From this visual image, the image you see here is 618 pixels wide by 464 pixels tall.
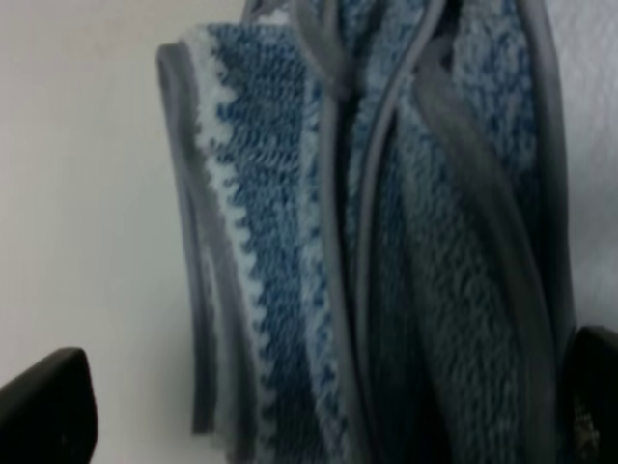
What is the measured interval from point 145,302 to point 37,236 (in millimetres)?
42

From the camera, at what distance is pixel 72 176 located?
0.668ft

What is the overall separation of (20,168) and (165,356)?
0.265 ft

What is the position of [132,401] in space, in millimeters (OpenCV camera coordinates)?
(-62, 60, 209)

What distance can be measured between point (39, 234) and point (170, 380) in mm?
68

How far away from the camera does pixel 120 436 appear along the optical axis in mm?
208

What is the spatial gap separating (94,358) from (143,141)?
0.077 meters

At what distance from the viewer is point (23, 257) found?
200mm

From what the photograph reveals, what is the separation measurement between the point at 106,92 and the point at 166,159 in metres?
0.030

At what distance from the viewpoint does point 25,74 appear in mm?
199

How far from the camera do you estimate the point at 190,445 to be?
0.213m

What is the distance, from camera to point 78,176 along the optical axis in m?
0.204

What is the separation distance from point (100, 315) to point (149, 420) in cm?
4.1

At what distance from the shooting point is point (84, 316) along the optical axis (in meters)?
0.206

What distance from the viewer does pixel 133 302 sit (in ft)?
0.687

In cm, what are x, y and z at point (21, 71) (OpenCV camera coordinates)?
(-9.6, -5.3, 19.9)

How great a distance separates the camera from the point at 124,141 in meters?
0.207

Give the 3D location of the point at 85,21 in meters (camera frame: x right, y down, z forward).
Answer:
(-0.076, -0.071, 0.202)
